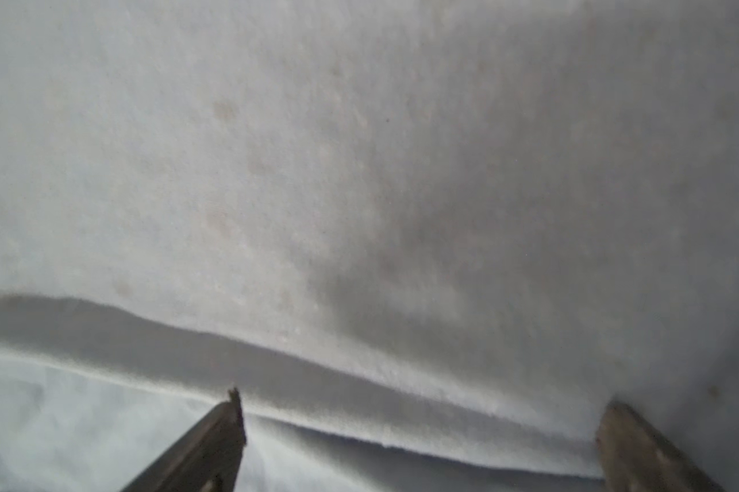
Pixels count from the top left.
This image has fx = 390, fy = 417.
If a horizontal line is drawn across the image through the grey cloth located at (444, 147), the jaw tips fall below it.
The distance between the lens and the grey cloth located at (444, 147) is 96 millimetres.
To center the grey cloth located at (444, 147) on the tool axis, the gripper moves 8 millimetres right and 55 millimetres up.
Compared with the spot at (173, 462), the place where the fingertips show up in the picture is higher.
